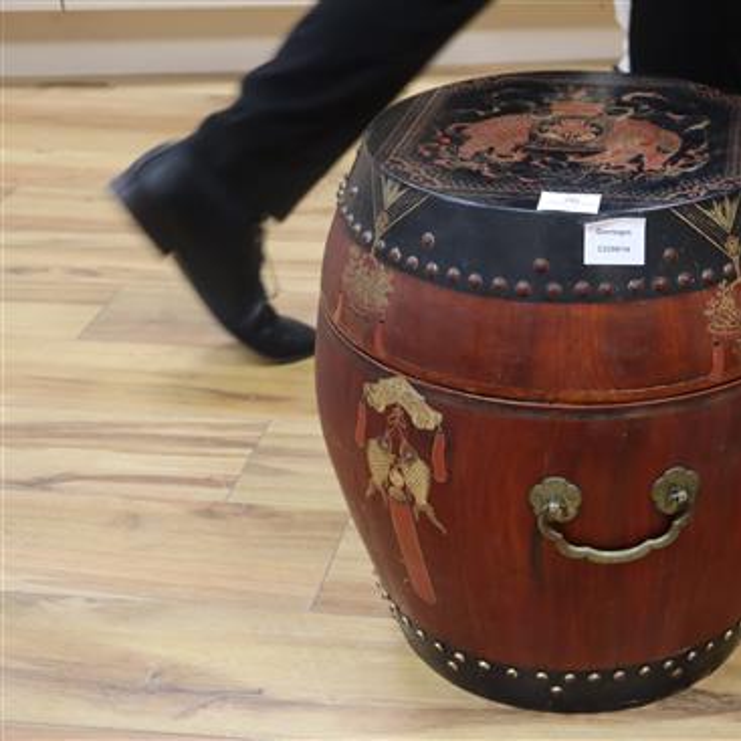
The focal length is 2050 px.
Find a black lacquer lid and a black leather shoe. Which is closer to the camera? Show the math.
Black lacquer lid: pixel (586, 146), depth ~ 165.4 cm
Black leather shoe: pixel (210, 249), depth ~ 204.7 cm
Compare the depths: 165.4 < 204.7
Closer: black lacquer lid
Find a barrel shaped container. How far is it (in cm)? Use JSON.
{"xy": [578, 376], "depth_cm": 153.6}
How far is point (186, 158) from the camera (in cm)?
193.3
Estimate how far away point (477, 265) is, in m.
1.542
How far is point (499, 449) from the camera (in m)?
1.563
